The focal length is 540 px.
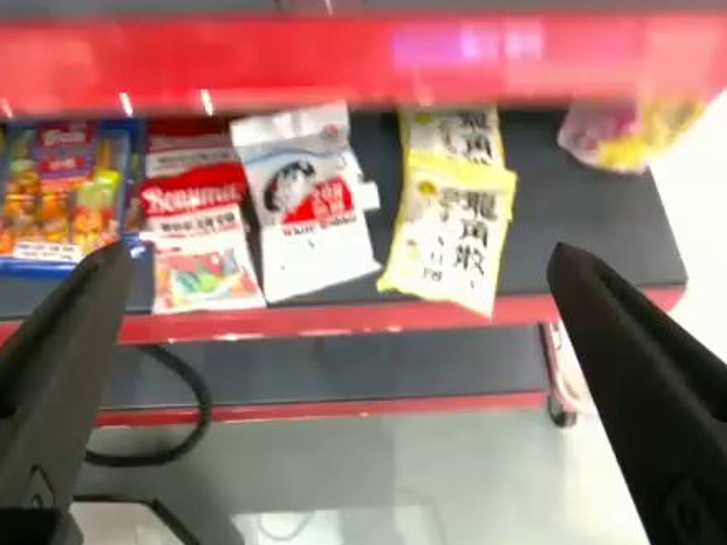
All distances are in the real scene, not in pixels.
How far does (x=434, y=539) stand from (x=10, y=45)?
1.033 m

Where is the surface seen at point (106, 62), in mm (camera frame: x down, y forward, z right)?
(-93, 229, -113)

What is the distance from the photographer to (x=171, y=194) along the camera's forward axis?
60.1 centimetres

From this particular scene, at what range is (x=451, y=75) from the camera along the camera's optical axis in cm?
26.3

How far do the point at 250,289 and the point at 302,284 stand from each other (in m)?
0.058

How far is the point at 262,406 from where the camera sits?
94.8 cm

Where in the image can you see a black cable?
(202, 411)

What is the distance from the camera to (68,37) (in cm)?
22.0

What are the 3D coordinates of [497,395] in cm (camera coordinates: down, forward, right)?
(22.2, 101.8, 23.6)

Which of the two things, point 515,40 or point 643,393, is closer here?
point 643,393

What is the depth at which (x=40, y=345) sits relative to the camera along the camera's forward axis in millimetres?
85

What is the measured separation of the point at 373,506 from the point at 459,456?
190 mm

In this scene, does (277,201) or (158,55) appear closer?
(158,55)

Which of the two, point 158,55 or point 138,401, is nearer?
point 158,55

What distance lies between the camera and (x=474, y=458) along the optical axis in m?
1.073

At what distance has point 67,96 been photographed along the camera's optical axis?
23.5cm

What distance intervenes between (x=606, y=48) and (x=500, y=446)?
94.2 cm

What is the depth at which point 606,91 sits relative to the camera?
286 millimetres
